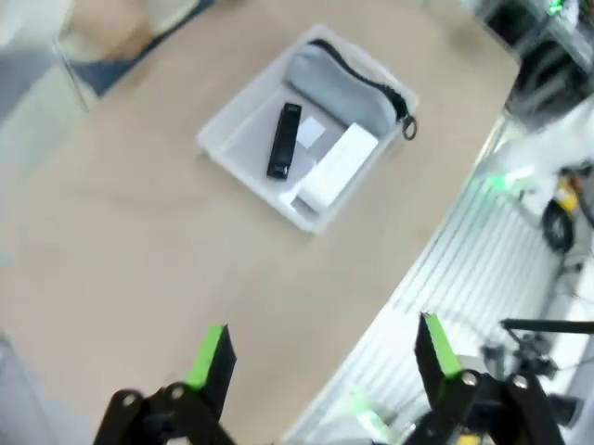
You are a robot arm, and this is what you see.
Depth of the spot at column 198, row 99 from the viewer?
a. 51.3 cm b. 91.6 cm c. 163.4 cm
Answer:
a. 51.3 cm
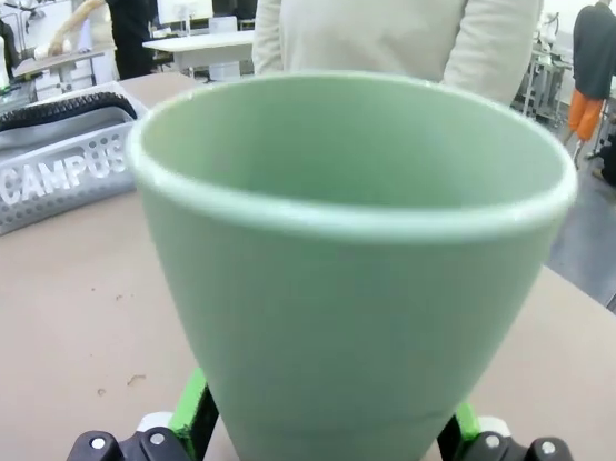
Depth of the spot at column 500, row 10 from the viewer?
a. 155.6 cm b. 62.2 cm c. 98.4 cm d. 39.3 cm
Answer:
d. 39.3 cm
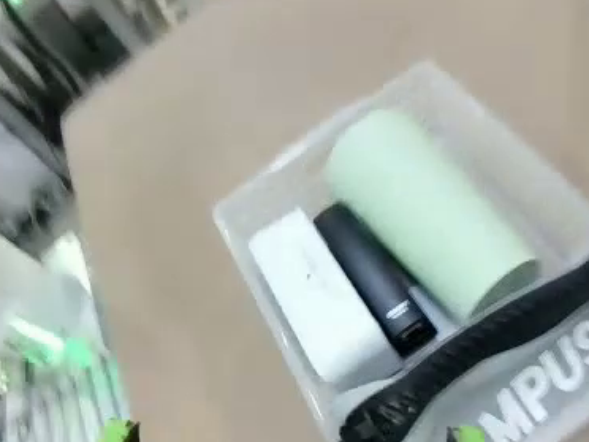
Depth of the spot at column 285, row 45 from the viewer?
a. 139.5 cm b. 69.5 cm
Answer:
b. 69.5 cm
